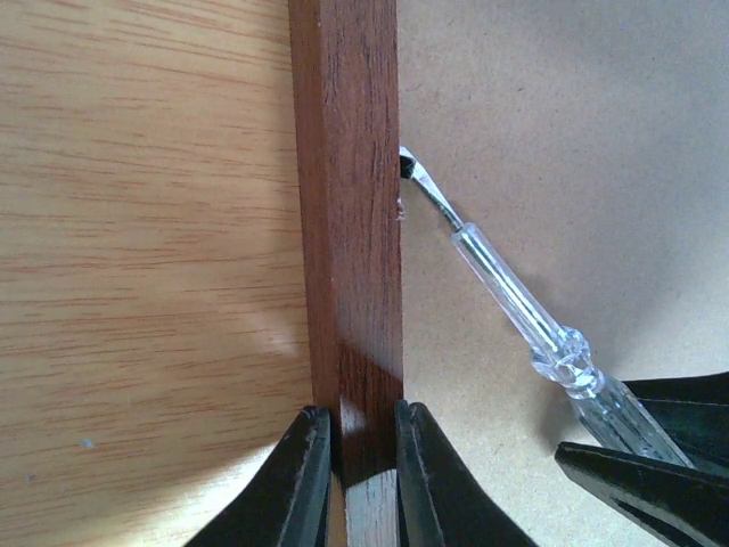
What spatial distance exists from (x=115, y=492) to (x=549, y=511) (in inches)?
4.76

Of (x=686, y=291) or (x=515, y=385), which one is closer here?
(x=515, y=385)

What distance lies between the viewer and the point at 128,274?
0.080m

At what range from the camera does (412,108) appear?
0.317ft

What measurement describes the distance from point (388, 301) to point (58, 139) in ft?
0.205

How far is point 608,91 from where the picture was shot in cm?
12.0

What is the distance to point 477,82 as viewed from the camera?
102mm

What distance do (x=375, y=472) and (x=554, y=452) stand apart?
70 mm

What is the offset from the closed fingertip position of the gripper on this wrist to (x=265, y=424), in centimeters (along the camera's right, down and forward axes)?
(-2.2, 0.0, 0.2)

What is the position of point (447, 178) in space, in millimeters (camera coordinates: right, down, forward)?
(20, -21, 103)

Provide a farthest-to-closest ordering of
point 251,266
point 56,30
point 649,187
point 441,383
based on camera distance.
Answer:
1. point 649,187
2. point 441,383
3. point 251,266
4. point 56,30

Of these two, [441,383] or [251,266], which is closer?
[251,266]

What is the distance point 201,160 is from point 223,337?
0.115 feet

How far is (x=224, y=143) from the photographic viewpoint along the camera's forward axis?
8.4 centimetres

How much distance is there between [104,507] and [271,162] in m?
0.075

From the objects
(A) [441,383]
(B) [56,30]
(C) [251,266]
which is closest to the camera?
(B) [56,30]

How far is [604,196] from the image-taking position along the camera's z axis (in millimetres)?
125

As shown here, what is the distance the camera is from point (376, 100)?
78mm

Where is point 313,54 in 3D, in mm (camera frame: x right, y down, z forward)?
(-8, -37, 75)

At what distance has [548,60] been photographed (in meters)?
0.109

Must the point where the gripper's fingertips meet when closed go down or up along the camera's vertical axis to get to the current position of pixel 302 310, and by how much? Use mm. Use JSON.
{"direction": "up", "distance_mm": 25}

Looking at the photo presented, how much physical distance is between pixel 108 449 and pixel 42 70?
6.7cm

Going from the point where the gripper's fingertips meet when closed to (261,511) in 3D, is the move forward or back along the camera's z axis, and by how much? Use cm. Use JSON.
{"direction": "back", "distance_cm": 4.0}

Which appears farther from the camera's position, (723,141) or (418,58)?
(723,141)

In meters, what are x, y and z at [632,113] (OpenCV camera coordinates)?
(0.077, -0.044, 0.125)

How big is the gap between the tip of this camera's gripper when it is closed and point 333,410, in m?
0.012

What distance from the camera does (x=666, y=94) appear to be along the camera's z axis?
13.0 centimetres
